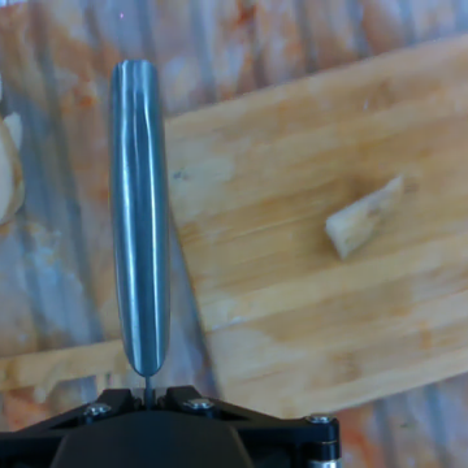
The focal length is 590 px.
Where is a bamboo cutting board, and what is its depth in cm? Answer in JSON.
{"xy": [336, 332], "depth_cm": 42.9}
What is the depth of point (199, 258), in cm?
43.1
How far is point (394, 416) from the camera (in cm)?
44.5
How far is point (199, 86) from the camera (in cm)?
45.4
